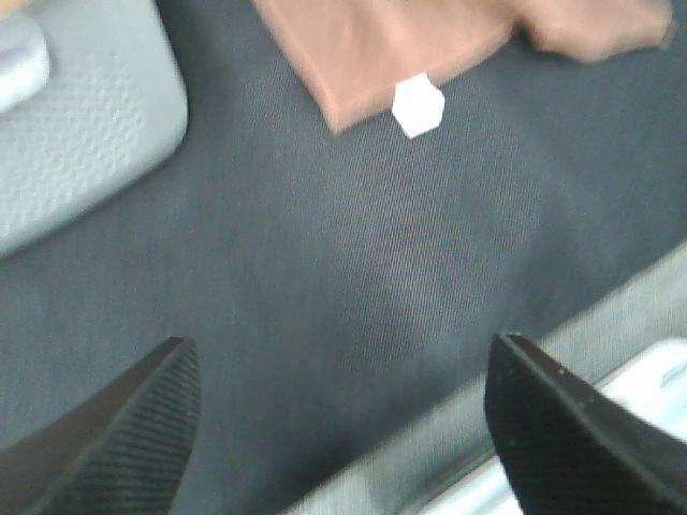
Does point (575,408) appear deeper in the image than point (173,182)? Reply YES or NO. NO
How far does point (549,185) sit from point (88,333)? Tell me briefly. It's about 32.9 centimetres.
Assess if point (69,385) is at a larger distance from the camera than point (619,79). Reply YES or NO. NO
